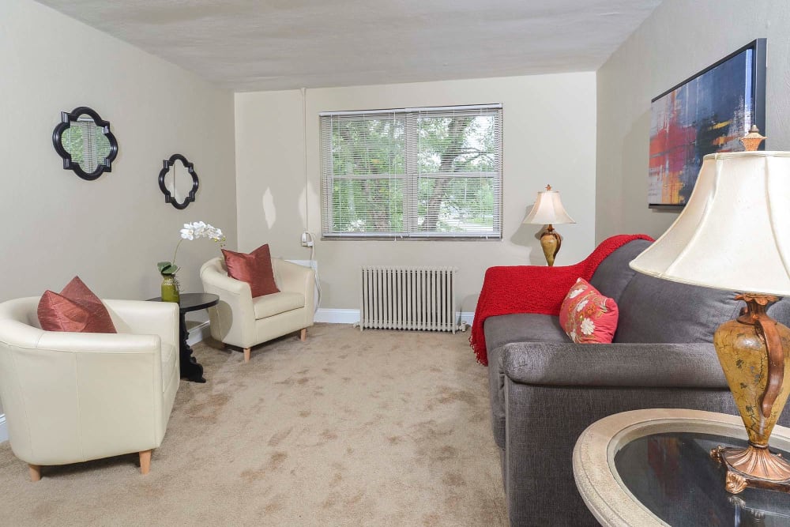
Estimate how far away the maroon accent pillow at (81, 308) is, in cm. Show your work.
Endpoints: (36, 313), (109, 313)
Actual size ≈ 32.2 cm
Apparent size = 109 - 36 = 73 px
Focal length ≈ 510 px
Distance from the camera = focal length × actual size / apparent size = 510 × 32.2 / 73 = 225.0 cm
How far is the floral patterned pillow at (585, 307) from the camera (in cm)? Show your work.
Endpoints: (582, 278), (582, 344)
Actual size ≈ 30.9 cm
Apparent size = 344 - 278 = 66 px
Distance from the camera = focal length × actual size / apparent size = 510 × 30.9 / 66 = 238.8 cm
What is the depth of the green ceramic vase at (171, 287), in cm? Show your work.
Endpoints: (170, 274), (170, 302)
Actual size ≈ 18.6 cm
Apparent size = 302 - 274 = 28 px
Distance from the camera = focal length × actual size / apparent size = 510 × 18.6 / 28 = 338.8 cm
